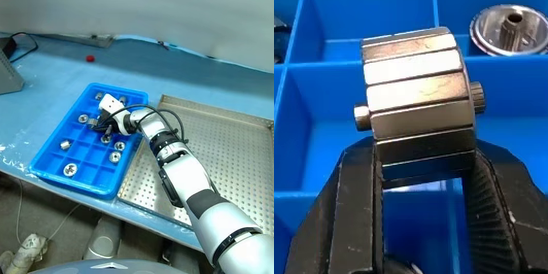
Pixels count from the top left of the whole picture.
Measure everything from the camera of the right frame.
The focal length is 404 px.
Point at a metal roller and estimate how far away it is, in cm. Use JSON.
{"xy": [416, 97], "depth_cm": 8.6}
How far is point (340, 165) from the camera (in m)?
0.083
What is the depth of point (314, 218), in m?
0.070
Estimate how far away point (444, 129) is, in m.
0.086
